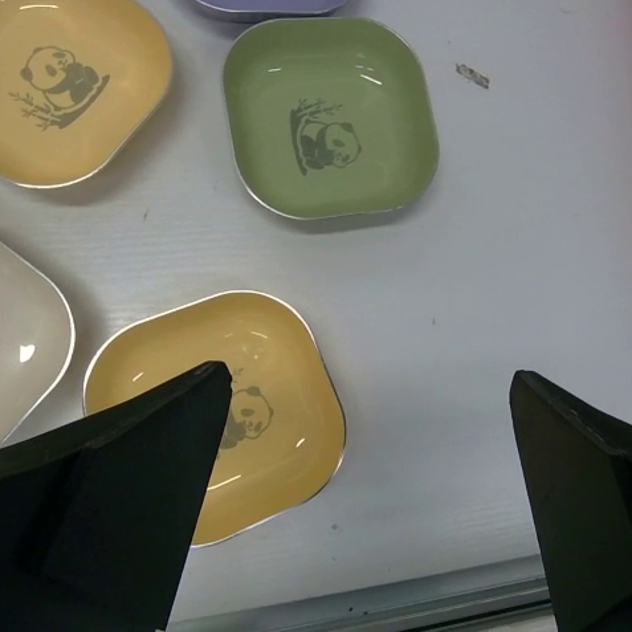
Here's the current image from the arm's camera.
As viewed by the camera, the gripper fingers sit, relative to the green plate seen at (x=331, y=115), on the right.
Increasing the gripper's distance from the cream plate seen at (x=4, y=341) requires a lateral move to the right.
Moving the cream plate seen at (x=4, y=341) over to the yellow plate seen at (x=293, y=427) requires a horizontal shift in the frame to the right.
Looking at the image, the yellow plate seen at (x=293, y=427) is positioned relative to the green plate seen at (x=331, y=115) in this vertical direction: down.
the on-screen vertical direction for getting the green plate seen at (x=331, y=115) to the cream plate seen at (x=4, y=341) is down
